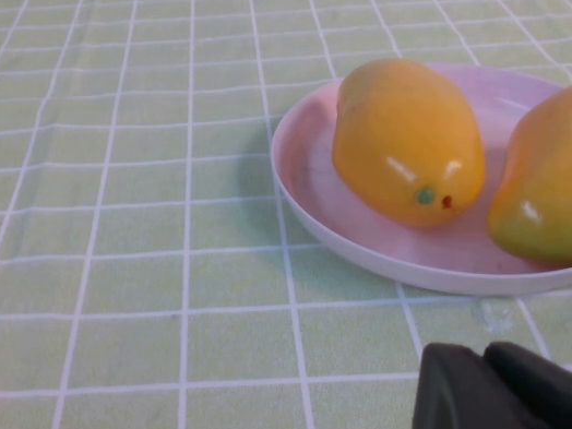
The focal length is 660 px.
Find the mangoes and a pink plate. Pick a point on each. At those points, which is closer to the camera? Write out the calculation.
Mangoes: at (407, 141), depth ≈ 28.9 cm
Pink plate: at (310, 191), depth ≈ 35.2 cm
Comparison: 28.9 < 35.2
Closer to the camera: mangoes
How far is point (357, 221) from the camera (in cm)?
33.3
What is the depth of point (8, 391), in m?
0.272
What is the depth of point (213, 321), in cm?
29.2
